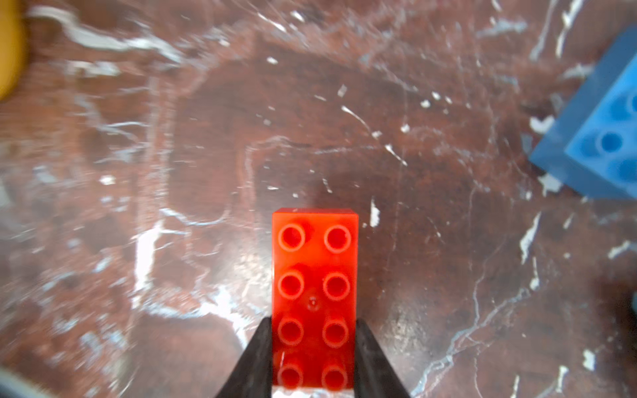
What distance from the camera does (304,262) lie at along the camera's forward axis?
8.2 centimetres

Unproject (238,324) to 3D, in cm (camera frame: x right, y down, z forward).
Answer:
(-4.2, 6.8, 13.2)

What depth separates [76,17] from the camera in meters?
0.143

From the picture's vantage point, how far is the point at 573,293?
0.106m

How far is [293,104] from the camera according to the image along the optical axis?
0.124 m

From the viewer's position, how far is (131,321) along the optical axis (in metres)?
0.143

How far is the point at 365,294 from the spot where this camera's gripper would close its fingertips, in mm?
41

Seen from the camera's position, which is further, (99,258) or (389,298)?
(99,258)

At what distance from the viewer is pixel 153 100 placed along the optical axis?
13.7cm

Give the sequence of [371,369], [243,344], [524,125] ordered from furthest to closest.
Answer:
[243,344]
[524,125]
[371,369]

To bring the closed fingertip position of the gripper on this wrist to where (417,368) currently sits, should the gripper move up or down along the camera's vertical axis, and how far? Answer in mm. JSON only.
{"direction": "down", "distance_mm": 32}

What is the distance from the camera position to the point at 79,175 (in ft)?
0.479

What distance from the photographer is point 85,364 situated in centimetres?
14.9

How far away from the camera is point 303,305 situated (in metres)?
0.082

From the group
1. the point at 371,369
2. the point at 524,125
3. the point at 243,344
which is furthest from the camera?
the point at 243,344

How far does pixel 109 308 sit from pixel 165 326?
0.041 m

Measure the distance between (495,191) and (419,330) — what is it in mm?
76

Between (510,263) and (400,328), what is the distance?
0.202ft

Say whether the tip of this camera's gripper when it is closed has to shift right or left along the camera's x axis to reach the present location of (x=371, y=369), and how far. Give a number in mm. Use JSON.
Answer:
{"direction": "right", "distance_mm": 19}

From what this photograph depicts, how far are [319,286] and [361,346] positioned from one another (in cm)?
2.2

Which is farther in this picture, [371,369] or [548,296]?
[548,296]

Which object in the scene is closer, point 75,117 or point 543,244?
point 543,244

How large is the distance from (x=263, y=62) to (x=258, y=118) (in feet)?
0.097

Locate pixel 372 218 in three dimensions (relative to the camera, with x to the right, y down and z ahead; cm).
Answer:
(3.3, 0.9, 11.9)

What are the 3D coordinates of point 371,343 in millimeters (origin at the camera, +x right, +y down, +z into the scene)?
(21, 45, 75)

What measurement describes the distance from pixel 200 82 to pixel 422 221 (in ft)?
0.474

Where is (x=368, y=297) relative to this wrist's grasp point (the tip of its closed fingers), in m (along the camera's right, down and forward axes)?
(0.032, -0.002, 0.026)
